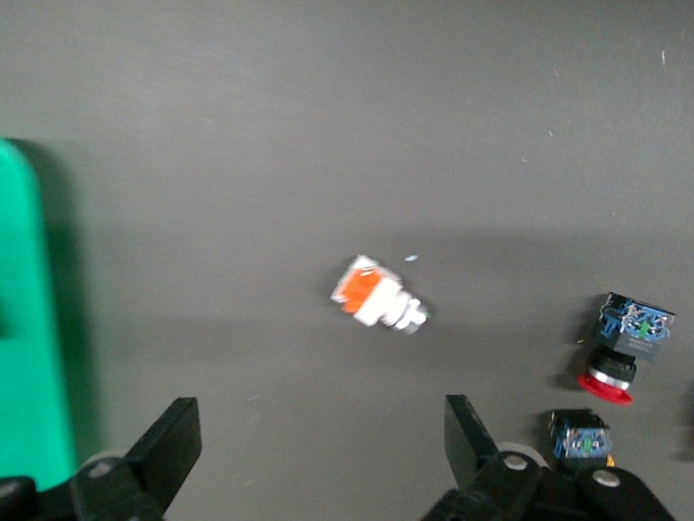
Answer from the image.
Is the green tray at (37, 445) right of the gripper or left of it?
Left.
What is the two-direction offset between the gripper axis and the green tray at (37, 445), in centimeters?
Left: 26.5 centimeters, then down: 11.3 centimeters.
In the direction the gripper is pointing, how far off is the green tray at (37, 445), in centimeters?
19.2 centimeters.
